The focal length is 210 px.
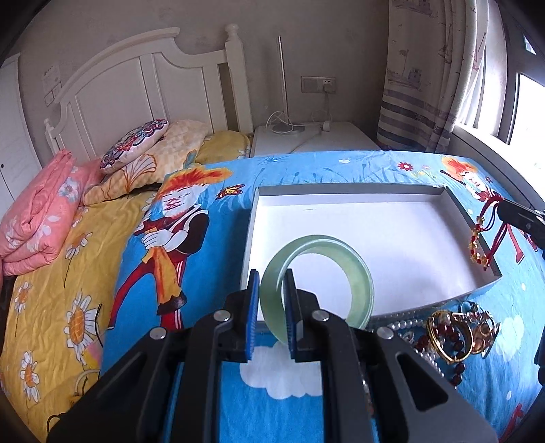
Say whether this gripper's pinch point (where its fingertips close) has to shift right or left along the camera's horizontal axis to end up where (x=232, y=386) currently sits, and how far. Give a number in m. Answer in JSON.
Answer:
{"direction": "left", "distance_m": 0.031}

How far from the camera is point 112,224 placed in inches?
22.00

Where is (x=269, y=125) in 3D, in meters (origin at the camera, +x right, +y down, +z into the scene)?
(-0.009, -0.487, 0.956)

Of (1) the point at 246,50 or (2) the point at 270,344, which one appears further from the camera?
(1) the point at 246,50

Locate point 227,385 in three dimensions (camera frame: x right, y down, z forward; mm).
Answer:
(-36, 131, 131)

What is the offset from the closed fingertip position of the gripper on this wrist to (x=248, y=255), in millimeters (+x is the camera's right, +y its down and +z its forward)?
(-21, -5, 63)

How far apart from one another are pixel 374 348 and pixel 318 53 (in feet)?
3.63

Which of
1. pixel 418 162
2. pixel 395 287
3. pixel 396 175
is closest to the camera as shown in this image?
pixel 395 287

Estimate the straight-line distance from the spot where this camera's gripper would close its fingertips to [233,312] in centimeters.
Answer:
5.4

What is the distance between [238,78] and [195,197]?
2.564 feet

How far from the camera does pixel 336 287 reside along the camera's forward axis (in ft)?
0.61

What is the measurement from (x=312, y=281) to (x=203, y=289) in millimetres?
109

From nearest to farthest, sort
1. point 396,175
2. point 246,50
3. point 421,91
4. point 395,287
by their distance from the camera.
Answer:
1. point 395,287
2. point 396,175
3. point 421,91
4. point 246,50

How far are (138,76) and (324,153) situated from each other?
1040 millimetres

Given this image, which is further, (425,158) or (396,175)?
(425,158)

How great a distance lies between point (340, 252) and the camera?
136 mm

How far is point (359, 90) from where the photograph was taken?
0.86 metres

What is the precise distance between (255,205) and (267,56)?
0.92 meters

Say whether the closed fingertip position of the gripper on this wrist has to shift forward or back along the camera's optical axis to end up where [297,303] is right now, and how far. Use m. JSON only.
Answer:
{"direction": "back", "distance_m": 0.045}

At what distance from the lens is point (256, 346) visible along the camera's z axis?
6.14 inches

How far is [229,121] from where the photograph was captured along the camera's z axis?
37.67 inches

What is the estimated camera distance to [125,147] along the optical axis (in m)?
0.65

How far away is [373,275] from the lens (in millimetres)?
190

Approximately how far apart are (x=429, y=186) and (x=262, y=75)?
913 mm

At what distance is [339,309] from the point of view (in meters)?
0.17

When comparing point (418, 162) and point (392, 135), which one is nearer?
point (418, 162)

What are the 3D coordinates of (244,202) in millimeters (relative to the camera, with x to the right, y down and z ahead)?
(-39, -30, 294)
